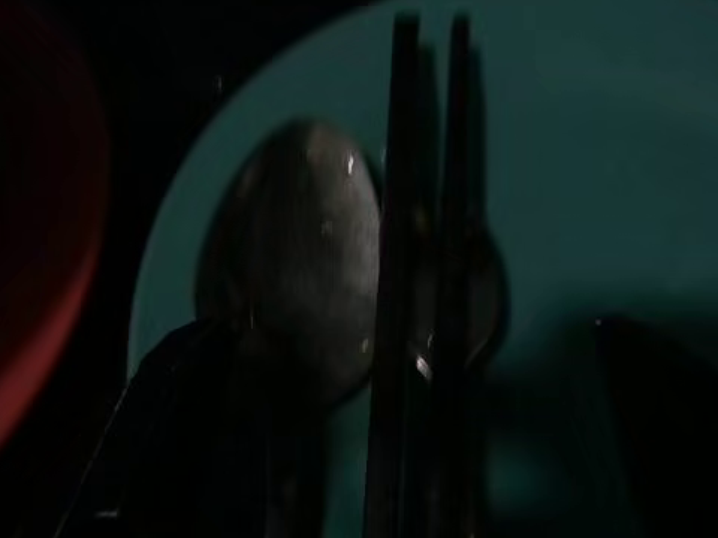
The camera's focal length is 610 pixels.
1. Let me check the distance from the surface at 476,423 to the surface at 244,305. Use millimeters.
54
2. i need the depth for the plate near 637,135
Use millimeters.
154
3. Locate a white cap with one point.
white cap not visible
4. Can you see the metal spoon?
yes
